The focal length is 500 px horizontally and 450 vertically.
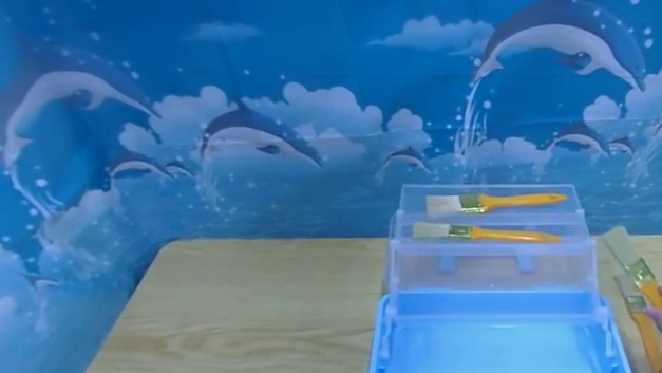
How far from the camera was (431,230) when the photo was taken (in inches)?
23.54

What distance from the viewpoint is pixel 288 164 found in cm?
69.7

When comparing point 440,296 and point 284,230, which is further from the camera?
point 284,230

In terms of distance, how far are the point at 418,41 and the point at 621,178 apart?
1.132 feet

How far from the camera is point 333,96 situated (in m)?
0.618

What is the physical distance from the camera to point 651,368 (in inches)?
20.24

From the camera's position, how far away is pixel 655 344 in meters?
0.533

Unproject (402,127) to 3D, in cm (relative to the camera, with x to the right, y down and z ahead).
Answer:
(9.0, -8.3, 63.7)

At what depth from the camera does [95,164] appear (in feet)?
2.329

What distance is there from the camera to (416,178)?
2.248 ft

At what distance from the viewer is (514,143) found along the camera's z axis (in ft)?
2.023

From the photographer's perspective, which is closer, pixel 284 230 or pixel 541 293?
pixel 541 293

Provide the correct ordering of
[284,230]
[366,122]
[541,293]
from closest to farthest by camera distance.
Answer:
[541,293] < [366,122] < [284,230]

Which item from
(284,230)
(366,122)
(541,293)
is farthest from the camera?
(284,230)

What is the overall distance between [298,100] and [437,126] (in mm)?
172

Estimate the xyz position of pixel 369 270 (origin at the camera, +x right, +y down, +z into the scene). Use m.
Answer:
(0.055, 0.133, 0.721)

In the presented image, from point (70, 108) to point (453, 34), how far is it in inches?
17.61

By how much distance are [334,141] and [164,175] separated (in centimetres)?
25.1

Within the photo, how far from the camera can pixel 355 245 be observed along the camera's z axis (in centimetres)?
77.4

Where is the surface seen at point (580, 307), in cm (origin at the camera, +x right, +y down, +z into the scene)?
(29.5, 16.2, 55.0)

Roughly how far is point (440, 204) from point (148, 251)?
43.9 centimetres

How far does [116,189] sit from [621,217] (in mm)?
704
